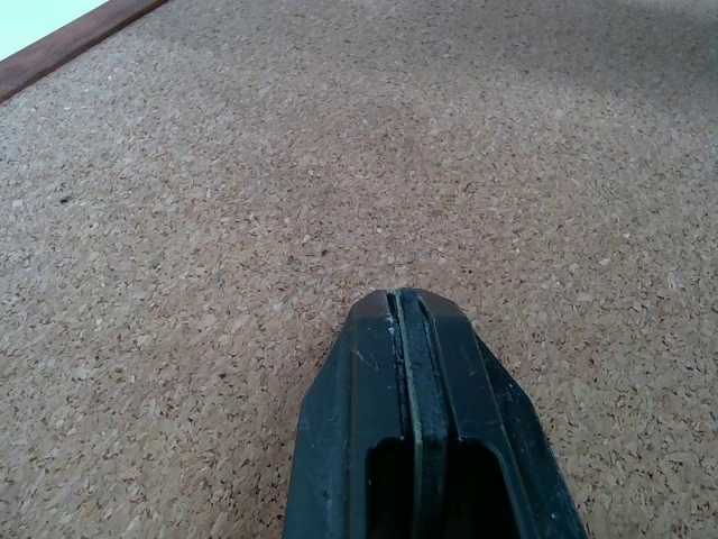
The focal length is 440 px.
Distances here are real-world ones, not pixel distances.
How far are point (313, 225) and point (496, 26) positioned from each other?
0.127m

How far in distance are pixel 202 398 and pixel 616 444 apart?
0.089 metres

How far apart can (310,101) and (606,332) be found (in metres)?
0.117

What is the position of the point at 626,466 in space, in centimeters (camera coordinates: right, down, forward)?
(5.5, 4.0, 8.8)

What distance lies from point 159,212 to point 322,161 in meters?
0.050

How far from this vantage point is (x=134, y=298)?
11.0 cm

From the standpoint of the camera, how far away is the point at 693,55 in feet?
0.558

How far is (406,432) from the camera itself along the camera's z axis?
0.060m

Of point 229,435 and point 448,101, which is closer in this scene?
point 229,435

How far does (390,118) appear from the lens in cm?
14.8

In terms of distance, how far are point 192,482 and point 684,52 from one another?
22.4 cm

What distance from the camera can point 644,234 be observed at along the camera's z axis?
12.2cm

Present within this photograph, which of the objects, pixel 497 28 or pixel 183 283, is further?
pixel 497 28

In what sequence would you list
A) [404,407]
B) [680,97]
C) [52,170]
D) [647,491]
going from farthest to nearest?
[680,97] → [52,170] → [647,491] → [404,407]

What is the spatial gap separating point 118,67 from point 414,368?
6.51 inches

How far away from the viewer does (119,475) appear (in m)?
0.087

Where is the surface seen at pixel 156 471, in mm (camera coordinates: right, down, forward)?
(-41, 40, 88)

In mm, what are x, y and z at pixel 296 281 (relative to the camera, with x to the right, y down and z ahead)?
(-16, 2, 113)

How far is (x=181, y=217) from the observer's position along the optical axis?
124 mm

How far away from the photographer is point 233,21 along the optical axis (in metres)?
0.182

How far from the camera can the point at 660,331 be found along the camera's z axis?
0.105m

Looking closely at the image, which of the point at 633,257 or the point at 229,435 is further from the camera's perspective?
the point at 633,257

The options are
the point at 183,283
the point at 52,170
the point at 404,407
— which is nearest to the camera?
the point at 404,407
